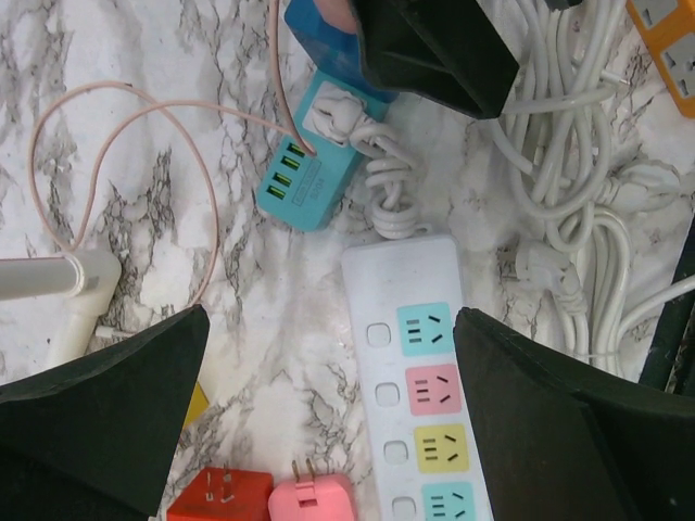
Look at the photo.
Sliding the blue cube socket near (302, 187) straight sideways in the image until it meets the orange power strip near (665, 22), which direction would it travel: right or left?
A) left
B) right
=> B)
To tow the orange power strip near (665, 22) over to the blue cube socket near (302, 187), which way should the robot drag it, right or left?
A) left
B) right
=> A)
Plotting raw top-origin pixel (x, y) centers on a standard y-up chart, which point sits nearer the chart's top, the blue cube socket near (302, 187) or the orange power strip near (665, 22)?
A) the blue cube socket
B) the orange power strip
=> A)
